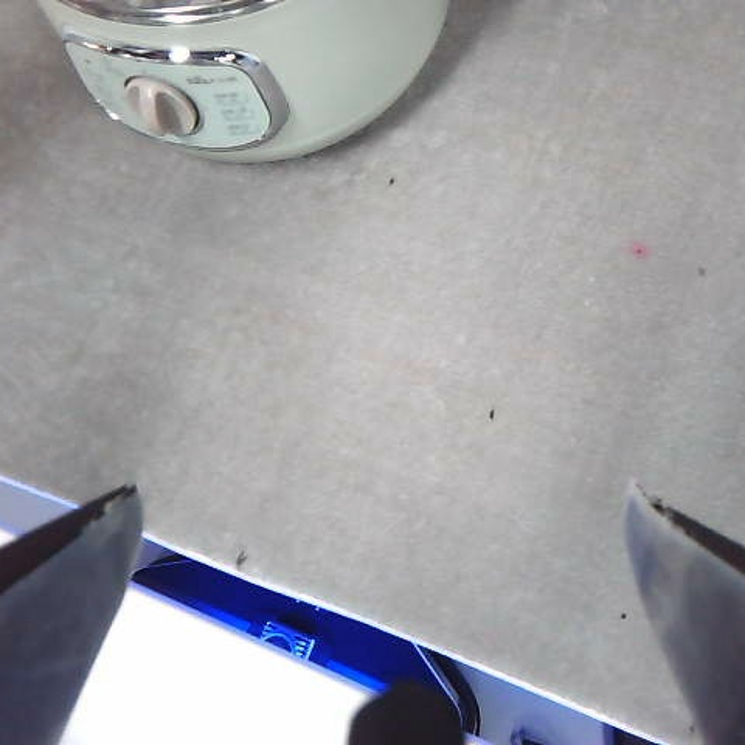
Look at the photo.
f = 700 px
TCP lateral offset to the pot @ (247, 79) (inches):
left by 3
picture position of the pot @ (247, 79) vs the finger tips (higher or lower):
higher
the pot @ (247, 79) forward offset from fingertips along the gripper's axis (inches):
11
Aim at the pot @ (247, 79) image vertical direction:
up
